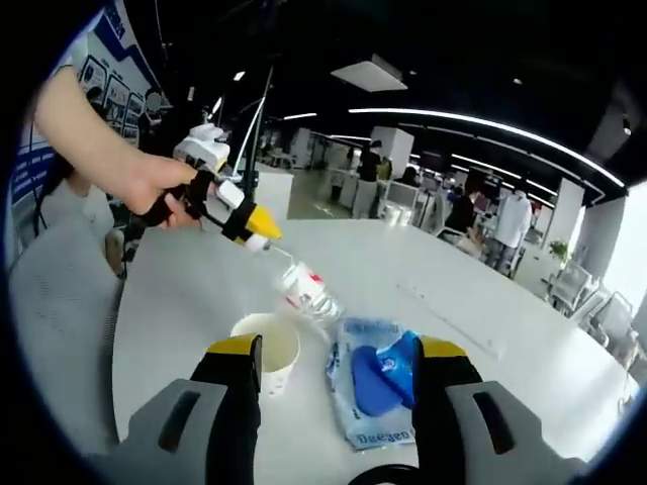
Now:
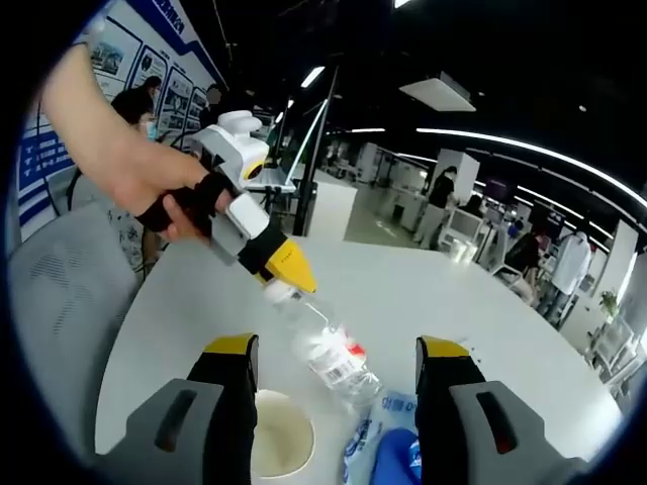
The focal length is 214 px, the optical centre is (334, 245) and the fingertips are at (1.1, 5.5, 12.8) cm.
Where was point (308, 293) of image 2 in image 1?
[276, 241]
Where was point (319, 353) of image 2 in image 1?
[291, 281]
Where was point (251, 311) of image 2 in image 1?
[229, 272]
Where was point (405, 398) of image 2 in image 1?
[362, 322]
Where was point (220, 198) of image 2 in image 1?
[210, 187]
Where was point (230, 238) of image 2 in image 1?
[220, 211]
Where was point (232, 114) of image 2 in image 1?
[201, 127]
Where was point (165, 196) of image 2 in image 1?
[166, 194]
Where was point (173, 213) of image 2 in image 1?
[173, 206]
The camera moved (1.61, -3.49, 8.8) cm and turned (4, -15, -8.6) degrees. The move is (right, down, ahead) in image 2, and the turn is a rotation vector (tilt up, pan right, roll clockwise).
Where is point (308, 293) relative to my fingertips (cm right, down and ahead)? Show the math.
Match in image 1: (276, 241)
Lens distortion: small
Corrected for the turn = (276, 241) rotated by (-4, 15, 8.6) degrees = (333, 252)
Disparity in y = 252 - 293 = -41 px
Pixels from centre = 252 - 245 = 7 px
Depth = (focal length * move down - pixels from centre * move ahead) / disparity = (214 * (-3.49) - 7 * 8.8) / (-41) = (-746.86 - 61.6) / (-41) = -808.46 / (-41) = 19.7 cm
Right of the camera ≈ -2.4 cm
Down from the camera ≈ 4.6 cm
Offset = (right, down, depth) - fingertips = (-2.4, 4.6, 19.7) - (1.1, 5.5, 12.8) = (-3.5, -0.9, 6.9) cm
Is that point where the fingertips would close? no
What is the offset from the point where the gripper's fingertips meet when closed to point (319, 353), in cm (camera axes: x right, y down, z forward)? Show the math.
Match in image 1: (291, 281)
Lens distortion: too large to triangulate
Depth ≈ 17.0 cm
Right of the camera ≈ -1.3 cm
Down from the camera ≈ 9.5 cm
Offset = (right, down, depth) - fingertips = (-1.3, 9.5, 17.0) - (1.1, 5.5, 12.8) = (-2.4, 4.0, 4.2) cm
Is that point where the fingertips would close? no
